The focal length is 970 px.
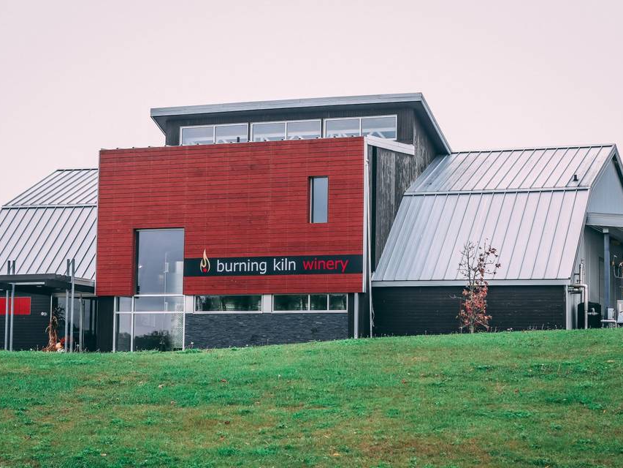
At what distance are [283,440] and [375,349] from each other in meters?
8.42

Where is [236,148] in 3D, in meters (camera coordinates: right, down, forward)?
(-2.73, -3.09, 35.31)

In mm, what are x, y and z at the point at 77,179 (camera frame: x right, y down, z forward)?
(-11760, -2730, 48639)

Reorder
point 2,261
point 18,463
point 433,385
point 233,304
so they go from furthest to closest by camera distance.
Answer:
point 2,261 → point 233,304 → point 433,385 → point 18,463

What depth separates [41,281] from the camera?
33948 millimetres

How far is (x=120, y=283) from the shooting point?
35.7 metres

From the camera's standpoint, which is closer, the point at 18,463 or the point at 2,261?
the point at 18,463

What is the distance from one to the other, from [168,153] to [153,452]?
21020 mm

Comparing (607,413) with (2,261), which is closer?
(607,413)

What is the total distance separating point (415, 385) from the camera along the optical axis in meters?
20.0

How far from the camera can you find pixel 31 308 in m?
38.8

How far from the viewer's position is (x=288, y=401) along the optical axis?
1914 centimetres

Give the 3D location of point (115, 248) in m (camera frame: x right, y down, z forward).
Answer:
(-7.25, 0.53, 35.91)

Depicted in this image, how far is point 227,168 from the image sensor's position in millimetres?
35277

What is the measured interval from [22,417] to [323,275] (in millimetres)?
16650

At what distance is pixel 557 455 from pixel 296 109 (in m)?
26.1

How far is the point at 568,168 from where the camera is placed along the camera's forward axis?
4017cm

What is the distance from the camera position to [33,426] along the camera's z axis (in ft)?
58.2

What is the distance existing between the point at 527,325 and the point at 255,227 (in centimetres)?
1008

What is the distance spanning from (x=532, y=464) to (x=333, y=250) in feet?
63.7

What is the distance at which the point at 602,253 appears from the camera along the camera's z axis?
1576 inches

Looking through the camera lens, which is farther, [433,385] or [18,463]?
[433,385]

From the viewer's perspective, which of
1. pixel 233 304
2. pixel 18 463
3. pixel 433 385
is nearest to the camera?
pixel 18 463
